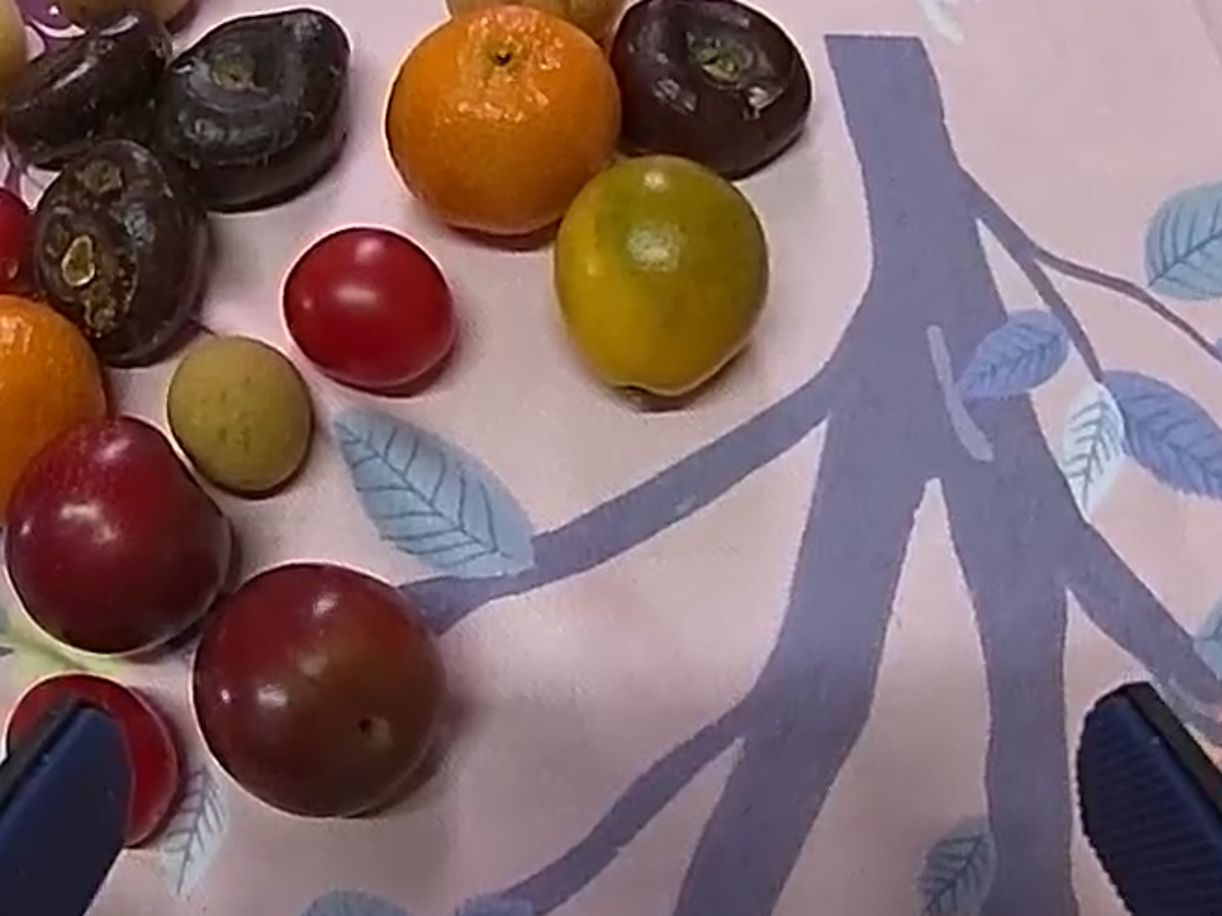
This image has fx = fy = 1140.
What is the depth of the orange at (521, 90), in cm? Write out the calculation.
Physical size ~ 4.5 cm
Edge pixels: (424, 203), (576, 28)
Apparent size = sqrt((576 - 424)**2 + (203 - 28)**2) = 232 px
Depth = focal length * physical size / apparent size = 1140 * 4.5 / 232 = 22.1 cm
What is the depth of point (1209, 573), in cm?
19.3
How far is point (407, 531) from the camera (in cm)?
20.6
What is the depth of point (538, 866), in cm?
17.6
